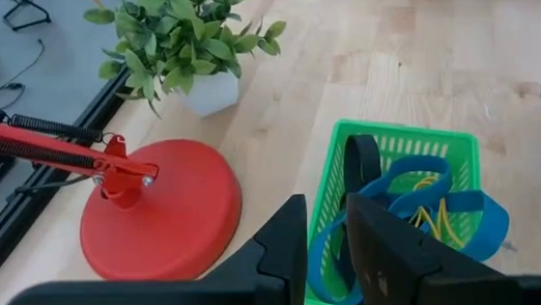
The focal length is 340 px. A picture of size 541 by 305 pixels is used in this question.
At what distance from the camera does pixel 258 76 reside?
42.4 cm

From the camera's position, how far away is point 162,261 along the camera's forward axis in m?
0.27

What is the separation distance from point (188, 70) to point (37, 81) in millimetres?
2217

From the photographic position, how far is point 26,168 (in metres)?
1.60

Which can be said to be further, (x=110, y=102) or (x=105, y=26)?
(x=105, y=26)

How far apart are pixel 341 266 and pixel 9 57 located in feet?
9.09

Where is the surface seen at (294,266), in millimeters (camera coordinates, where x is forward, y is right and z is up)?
(66, 5, -22)

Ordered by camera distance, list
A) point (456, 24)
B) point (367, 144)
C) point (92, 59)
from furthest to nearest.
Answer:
point (92, 59)
point (456, 24)
point (367, 144)

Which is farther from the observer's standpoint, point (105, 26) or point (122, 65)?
point (105, 26)

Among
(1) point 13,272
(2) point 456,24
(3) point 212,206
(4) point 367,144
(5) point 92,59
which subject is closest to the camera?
(4) point 367,144

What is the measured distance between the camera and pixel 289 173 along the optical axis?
331mm

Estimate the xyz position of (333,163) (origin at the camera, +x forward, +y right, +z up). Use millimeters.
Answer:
(269, 51, -9)

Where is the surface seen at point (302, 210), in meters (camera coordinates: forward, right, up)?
(0.091, 0.009, -0.016)

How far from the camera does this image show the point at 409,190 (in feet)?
0.96

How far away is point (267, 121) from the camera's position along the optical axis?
37.6 cm

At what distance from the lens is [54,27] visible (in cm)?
242.1

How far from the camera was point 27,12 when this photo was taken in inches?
102.34

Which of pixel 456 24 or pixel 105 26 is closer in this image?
pixel 456 24

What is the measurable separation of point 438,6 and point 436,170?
0.29 meters

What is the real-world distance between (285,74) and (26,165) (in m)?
1.66

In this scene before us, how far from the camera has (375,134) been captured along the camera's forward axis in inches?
11.04

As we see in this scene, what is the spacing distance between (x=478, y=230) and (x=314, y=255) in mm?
101

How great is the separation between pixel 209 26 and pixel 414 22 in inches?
11.26
